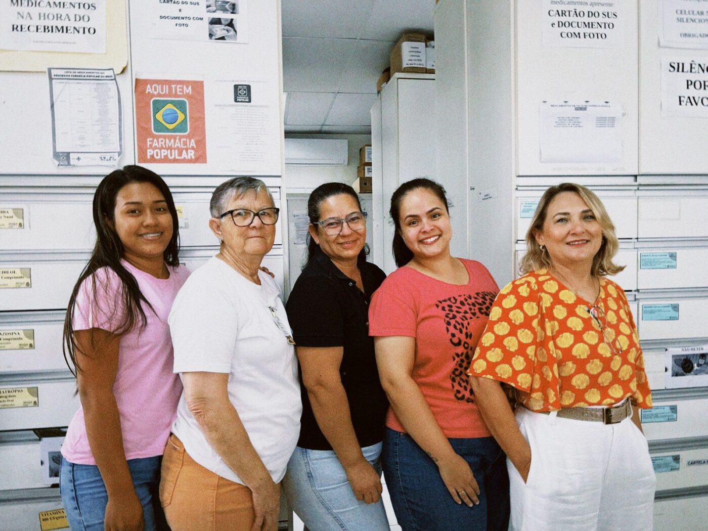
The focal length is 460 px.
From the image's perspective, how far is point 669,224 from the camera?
5.65 ft

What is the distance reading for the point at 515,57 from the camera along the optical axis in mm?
1615

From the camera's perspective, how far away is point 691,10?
1.71 metres

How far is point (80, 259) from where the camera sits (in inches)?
56.7

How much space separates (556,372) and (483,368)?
19 cm

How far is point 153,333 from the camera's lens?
120cm

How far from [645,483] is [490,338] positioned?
0.59 metres

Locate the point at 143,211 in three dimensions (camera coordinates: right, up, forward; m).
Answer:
(-0.57, 0.15, 1.25)

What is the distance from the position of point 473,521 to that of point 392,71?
3222mm

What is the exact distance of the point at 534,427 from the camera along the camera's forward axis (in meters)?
1.24

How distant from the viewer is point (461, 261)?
4.80 ft

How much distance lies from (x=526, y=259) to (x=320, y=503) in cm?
93

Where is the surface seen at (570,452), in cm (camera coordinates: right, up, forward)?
(57, -49, 119)

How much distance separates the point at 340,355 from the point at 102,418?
598mm

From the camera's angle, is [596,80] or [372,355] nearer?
[372,355]

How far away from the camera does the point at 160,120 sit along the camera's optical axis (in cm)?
146

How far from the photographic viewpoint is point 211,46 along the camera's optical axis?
4.85 feet

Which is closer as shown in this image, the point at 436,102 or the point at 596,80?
the point at 596,80

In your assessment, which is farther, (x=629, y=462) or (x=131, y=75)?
(x=131, y=75)

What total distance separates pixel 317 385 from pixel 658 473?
147 cm

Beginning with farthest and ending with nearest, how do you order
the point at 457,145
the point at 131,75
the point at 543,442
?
the point at 457,145, the point at 131,75, the point at 543,442

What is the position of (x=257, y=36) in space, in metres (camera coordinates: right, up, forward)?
(-0.32, 0.75, 1.50)

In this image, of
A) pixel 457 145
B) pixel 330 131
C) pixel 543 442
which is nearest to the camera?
pixel 543 442
